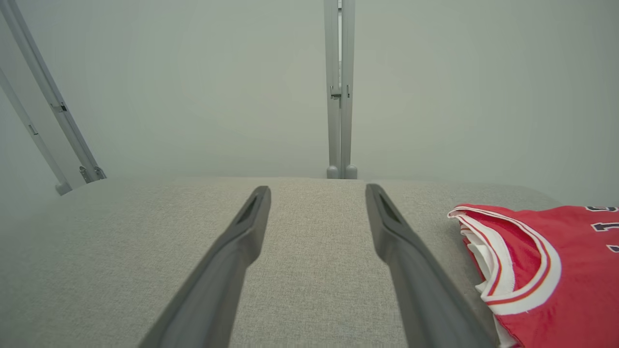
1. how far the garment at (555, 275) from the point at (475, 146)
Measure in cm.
49.0 cm
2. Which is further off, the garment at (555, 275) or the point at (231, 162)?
the point at (231, 162)
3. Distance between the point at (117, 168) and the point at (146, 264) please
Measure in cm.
67.5 cm
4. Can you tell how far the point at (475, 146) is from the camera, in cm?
62.5 cm
